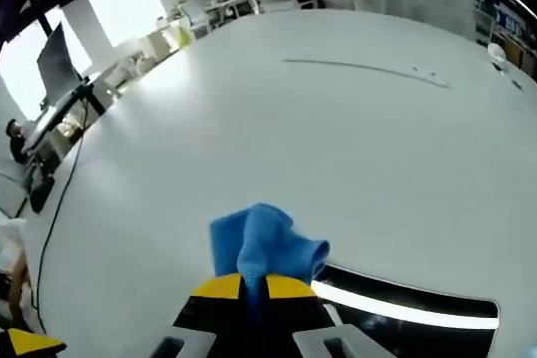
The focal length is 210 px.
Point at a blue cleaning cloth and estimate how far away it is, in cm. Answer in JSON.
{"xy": [256, 245], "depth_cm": 11.6}
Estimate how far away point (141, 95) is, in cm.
44.4
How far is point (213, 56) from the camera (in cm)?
46.0
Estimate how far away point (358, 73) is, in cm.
25.6
